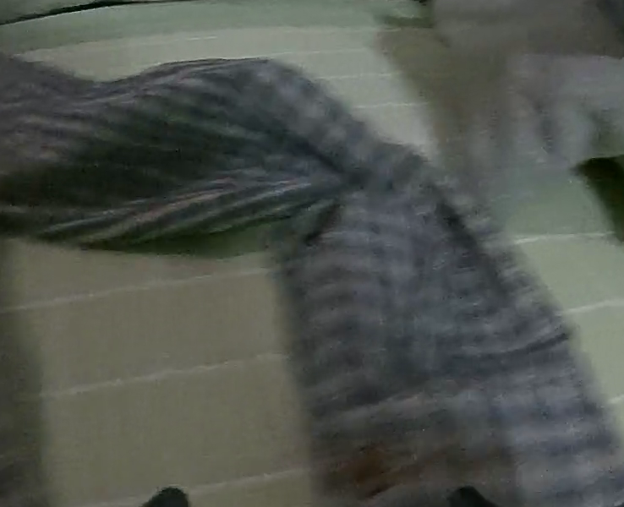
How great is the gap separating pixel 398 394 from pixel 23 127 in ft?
0.624

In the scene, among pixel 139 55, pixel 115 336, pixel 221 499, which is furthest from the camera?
pixel 139 55

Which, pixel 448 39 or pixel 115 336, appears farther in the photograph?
pixel 448 39

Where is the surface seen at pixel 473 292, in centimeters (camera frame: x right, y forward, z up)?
(5.7, 22.1, -1.3)

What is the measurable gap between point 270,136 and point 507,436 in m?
0.149

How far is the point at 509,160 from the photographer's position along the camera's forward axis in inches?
10.57

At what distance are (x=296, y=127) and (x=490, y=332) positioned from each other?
113 mm

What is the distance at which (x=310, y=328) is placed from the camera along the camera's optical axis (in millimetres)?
214

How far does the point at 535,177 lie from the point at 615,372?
0.302ft

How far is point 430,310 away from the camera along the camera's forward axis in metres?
0.216

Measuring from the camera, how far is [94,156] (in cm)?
24.1

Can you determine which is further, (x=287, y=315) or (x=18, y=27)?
(x=18, y=27)

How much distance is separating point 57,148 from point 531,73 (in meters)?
0.197

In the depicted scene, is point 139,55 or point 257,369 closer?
point 257,369

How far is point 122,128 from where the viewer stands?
24.4 cm

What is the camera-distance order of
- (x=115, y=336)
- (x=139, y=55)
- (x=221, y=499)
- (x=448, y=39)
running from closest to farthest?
(x=221, y=499), (x=115, y=336), (x=448, y=39), (x=139, y=55)

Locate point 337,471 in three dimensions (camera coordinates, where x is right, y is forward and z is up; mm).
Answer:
(7, 177, -63)

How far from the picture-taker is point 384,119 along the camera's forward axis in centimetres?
36.3

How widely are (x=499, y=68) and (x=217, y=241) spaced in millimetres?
147

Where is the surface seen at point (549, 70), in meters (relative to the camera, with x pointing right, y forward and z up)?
(0.099, 0.250, 0.080)

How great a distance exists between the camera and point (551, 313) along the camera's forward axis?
208 millimetres

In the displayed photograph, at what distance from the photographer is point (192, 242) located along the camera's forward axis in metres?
0.254

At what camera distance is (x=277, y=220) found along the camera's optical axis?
0.815 feet
